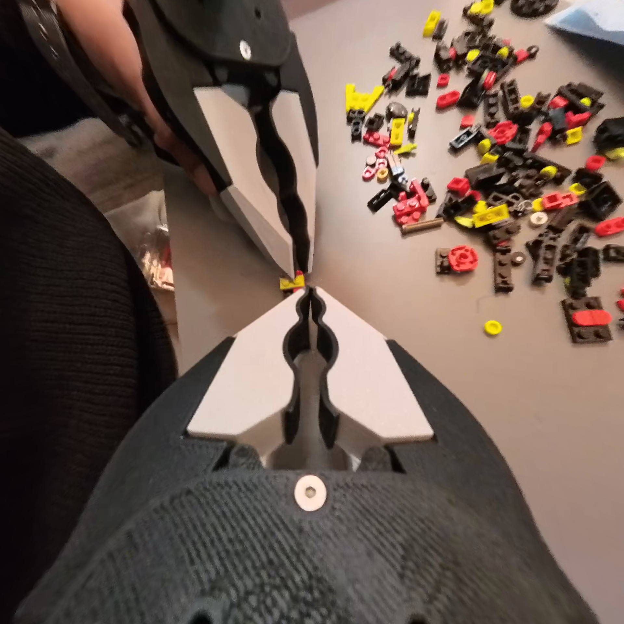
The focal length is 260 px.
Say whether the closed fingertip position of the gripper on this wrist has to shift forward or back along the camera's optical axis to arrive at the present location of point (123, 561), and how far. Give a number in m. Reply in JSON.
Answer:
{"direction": "back", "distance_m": 0.111}

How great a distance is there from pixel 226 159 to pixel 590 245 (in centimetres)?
20.7

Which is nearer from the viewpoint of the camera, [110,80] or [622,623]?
[622,623]

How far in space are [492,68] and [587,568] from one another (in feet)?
0.983

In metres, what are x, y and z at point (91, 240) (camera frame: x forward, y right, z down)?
(0.184, -0.155, -0.050)

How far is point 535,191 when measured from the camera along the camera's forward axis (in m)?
0.160

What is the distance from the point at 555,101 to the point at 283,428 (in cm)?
25.4

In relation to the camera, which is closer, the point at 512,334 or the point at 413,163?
the point at 512,334

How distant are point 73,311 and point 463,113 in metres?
0.299

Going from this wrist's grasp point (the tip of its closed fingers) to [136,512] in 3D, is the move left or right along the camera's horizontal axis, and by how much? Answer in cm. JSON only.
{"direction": "left", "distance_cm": 3.4}

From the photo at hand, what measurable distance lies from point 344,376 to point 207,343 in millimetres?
135

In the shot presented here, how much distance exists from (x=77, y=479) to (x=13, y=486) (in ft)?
0.085

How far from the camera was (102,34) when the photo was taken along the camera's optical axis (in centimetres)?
13.4

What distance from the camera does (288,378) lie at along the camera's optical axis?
3.11 inches

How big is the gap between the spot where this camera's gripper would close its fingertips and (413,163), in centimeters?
12.2

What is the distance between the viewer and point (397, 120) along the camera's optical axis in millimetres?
187

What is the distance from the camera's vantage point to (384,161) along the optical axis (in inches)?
7.47

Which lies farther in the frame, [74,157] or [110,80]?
[74,157]

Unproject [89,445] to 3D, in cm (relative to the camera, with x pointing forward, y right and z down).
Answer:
(15.8, -13.5, 8.1)

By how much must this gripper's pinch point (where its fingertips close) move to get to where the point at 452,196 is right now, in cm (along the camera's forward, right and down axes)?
(1.9, 9.2, -6.1)

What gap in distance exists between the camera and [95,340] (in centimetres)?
17.1

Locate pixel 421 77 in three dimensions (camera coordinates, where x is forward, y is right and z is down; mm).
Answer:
(199, 83, -179)

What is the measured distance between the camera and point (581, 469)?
12.8 centimetres

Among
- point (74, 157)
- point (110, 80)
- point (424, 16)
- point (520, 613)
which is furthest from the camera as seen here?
point (74, 157)

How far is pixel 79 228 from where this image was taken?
7.07 inches

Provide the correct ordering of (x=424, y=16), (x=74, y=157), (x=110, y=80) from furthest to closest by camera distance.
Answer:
1. (x=74, y=157)
2. (x=424, y=16)
3. (x=110, y=80)

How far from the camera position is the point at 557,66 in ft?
0.599
